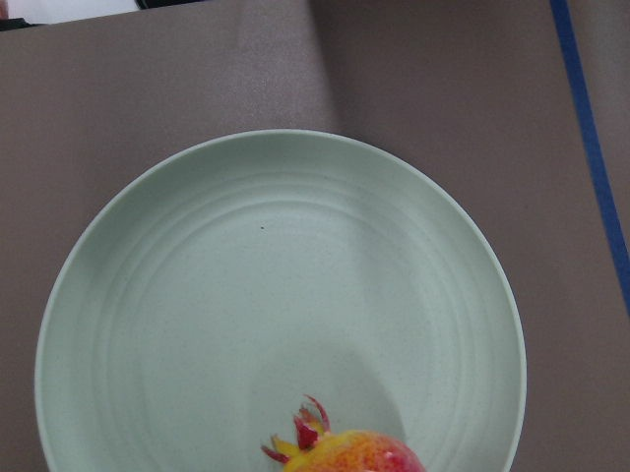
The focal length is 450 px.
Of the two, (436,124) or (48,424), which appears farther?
(436,124)

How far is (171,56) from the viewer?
26.4 cm

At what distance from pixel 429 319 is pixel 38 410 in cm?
19.3

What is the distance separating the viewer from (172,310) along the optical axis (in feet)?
0.777

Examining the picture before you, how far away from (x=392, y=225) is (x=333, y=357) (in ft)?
0.253

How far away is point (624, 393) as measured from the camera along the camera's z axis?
252 mm

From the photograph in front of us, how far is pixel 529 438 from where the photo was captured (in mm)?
246

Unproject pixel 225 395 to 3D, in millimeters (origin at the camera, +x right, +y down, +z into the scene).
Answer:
(-46, 83, 234)

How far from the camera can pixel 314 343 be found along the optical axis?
240mm

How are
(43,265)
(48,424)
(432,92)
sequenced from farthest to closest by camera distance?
(432,92), (43,265), (48,424)

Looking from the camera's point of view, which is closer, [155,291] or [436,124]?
[155,291]

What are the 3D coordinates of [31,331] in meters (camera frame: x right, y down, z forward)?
(-0.149, 0.052, 0.239)

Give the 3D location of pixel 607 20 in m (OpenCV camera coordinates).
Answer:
(0.184, -0.135, 0.284)

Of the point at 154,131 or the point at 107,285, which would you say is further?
the point at 154,131

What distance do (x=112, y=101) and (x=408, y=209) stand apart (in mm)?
177

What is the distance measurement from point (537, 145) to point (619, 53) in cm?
8.4

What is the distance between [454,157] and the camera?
26.5 centimetres

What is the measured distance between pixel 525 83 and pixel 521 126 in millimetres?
28

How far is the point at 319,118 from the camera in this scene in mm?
264

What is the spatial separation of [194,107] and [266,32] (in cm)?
6.3

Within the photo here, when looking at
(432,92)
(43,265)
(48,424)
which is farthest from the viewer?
(432,92)

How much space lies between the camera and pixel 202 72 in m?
0.264

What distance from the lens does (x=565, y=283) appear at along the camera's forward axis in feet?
0.849
